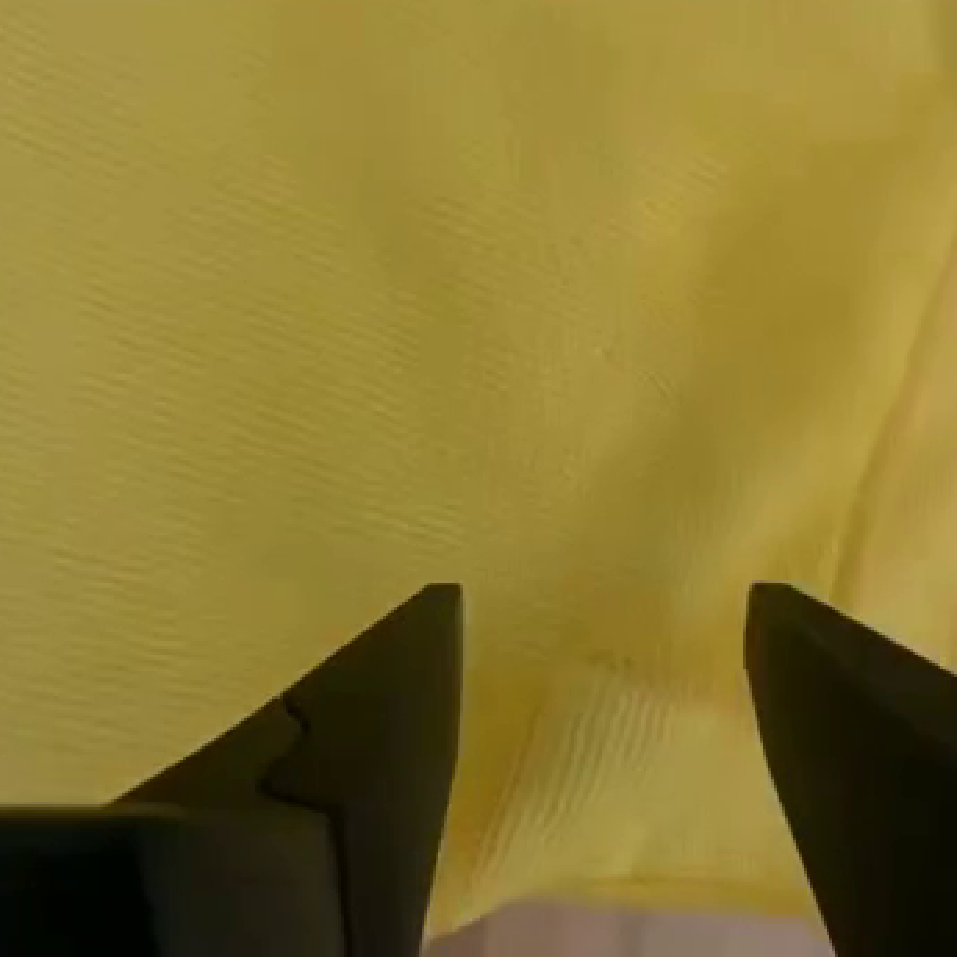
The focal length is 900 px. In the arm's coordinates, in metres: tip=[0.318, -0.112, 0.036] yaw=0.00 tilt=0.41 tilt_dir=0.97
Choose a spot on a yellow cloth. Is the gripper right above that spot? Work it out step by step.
Yellow cloth: at (248, 289)
Spot straight below the gripper: (535, 566)
Gap right in the image ≈ -0.046 m
Gap up in the image ≈ 0.045 m
Image right, in the arm's axes = (cos(yaw), sin(yaw)) = (cos(0.00), sin(0.00)) = (1.000, 0.000)
Image up, in the arm's axes = (-sin(yaw), cos(yaw)) = (0.000, 1.000)
Move = gap right × image right + gap up × image up = -0.046 × (1.000, 0.000) + 0.045 × (0.000, 1.000) = (-0.046, 0.045) m
New position = tip + move = (0.318, -0.112) + (-0.046, 0.045) = (0.272, -0.067) m
Distance to move = √((-0.046)² + 0.045²) = 0.064 m
Lined up (within 0.02 m)? 0.064 ≥ 0.02, so no
